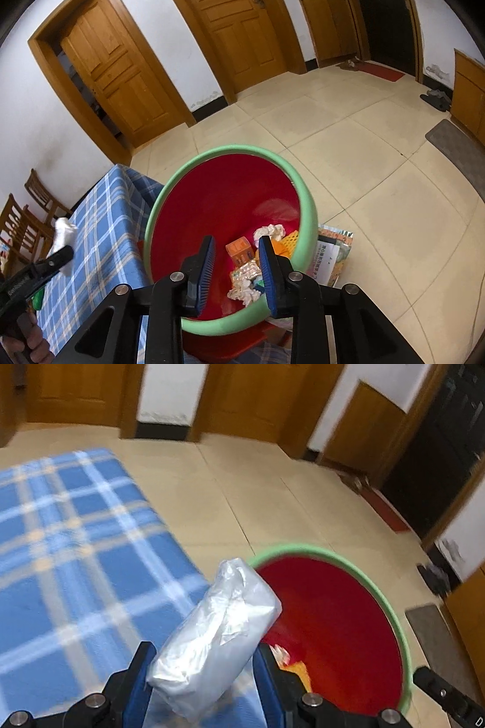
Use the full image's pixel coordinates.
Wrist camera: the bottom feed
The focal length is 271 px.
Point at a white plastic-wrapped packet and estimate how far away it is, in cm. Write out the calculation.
Position in the image: (216, 636)
Edge pixels: (185, 619), (247, 663)
Size in the image = √((247 − 185)² + (663 − 619)²) = 76 px
Physical size ≈ 3.1 cm
Depth = focal length × physical size / size in the image = 271 × 3.1 / 76 = 11.1 cm
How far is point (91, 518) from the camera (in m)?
0.231
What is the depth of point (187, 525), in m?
1.118
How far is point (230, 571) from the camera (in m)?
0.116
